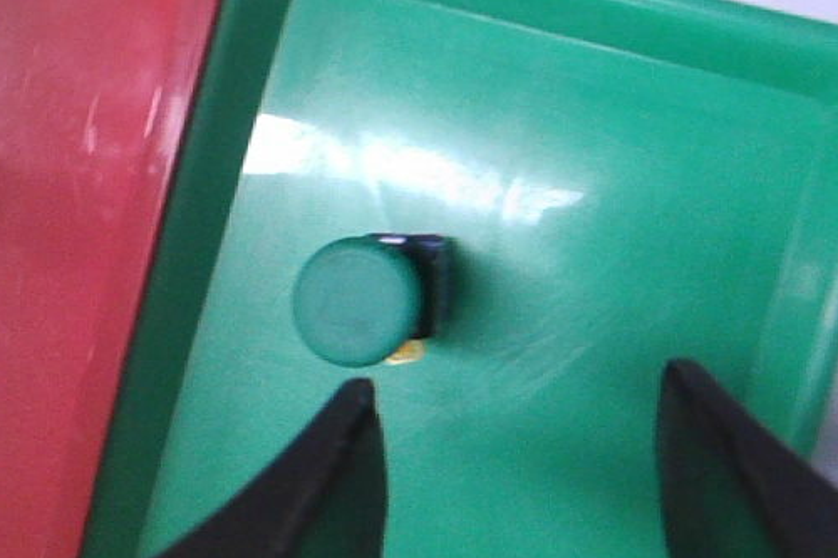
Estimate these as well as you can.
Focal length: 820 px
Query: If you measured straight from the green button seen at 357,297 to the green tray seen at 652,166 with a ruler, what would you get?
Result: The green tray seen at 652,166 lies at a distance from the green button seen at 357,297 of about 5.0 inches.
Query: the green button broader than 3 inches
(yes/no)
Result: No
Query: whats closer to the camera the green button or the green tray
Result: In this photo, of the green button and the green tray, the one closer to the camera is the green button.
